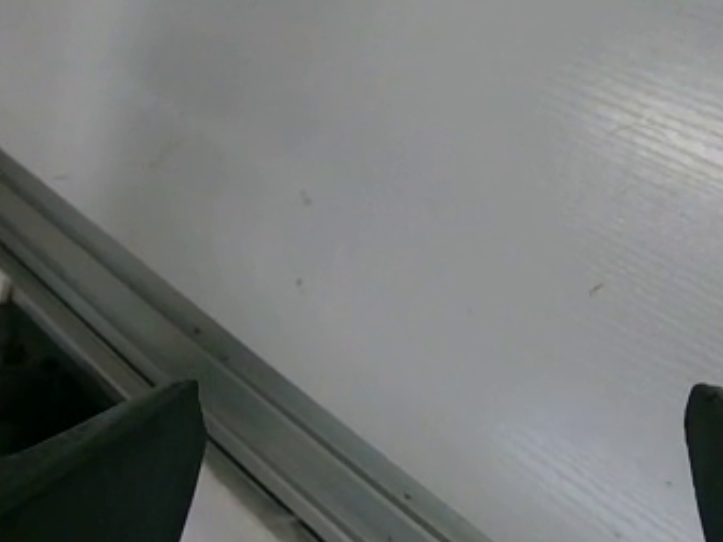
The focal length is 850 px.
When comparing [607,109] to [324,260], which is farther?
[324,260]

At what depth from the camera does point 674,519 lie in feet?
0.896

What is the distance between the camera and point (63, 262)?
1.960 feet

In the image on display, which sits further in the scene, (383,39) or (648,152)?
(383,39)

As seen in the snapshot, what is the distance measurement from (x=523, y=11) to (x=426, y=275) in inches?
4.47

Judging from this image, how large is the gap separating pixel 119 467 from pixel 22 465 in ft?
0.048

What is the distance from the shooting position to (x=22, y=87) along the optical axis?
636 millimetres

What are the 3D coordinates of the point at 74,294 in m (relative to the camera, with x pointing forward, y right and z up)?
(0.582, -0.185, -0.016)

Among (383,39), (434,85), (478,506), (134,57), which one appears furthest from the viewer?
(134,57)

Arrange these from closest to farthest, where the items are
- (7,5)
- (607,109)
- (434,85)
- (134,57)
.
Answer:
(607,109)
(434,85)
(134,57)
(7,5)

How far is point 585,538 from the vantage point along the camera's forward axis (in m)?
0.297

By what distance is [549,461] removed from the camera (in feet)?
1.017

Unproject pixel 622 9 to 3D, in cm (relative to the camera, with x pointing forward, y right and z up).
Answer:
(30.1, 9.5, 9.5)

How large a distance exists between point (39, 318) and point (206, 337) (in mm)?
171

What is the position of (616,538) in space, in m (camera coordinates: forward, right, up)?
(0.288, 0.090, -0.095)

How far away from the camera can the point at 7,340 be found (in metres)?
0.600

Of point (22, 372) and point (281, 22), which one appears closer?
point (281, 22)

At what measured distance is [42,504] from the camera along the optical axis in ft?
0.327

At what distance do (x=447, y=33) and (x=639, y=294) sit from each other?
0.143m

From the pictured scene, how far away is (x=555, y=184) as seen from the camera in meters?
0.316

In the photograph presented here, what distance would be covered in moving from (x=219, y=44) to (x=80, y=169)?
0.153m

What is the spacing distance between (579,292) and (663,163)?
5.6cm

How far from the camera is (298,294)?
1.364 ft
